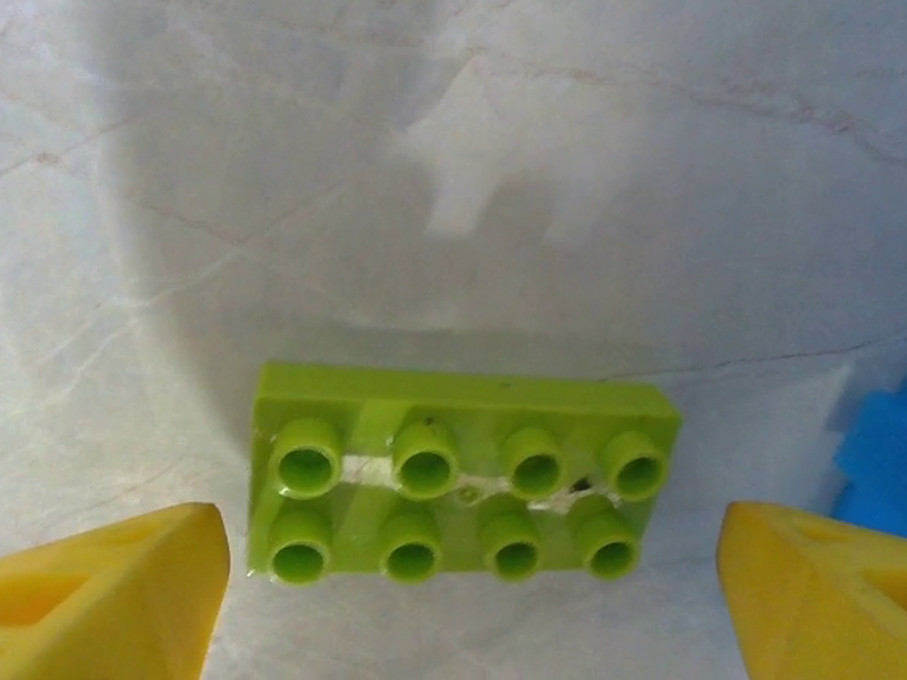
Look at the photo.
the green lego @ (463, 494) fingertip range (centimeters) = 0.7
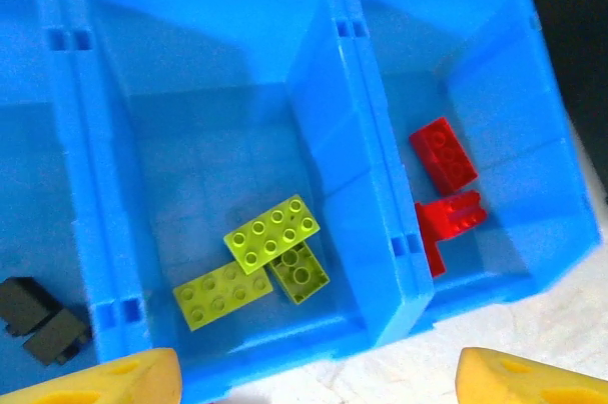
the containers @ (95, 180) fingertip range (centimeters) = 14.8
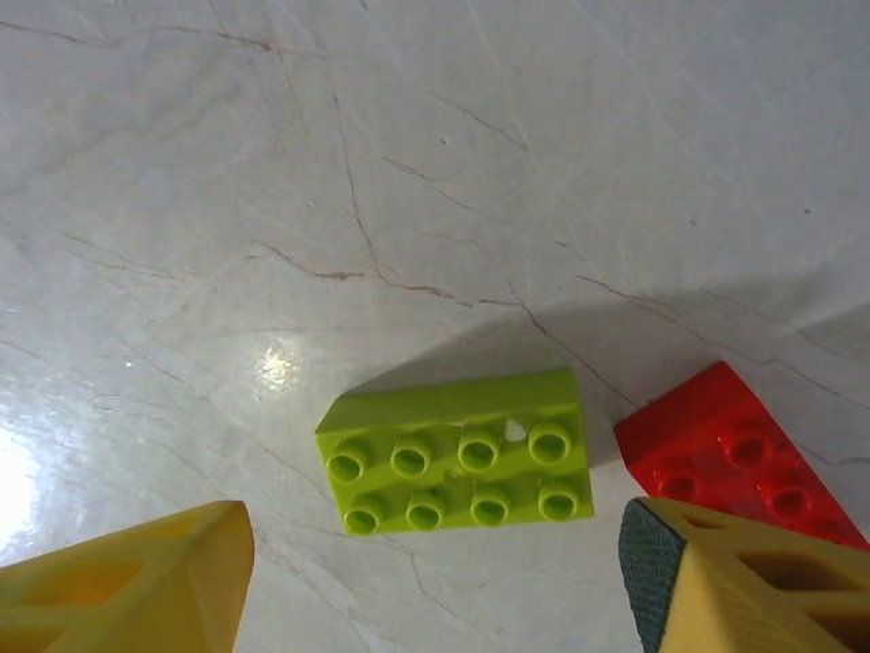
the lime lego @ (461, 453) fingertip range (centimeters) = 2.9
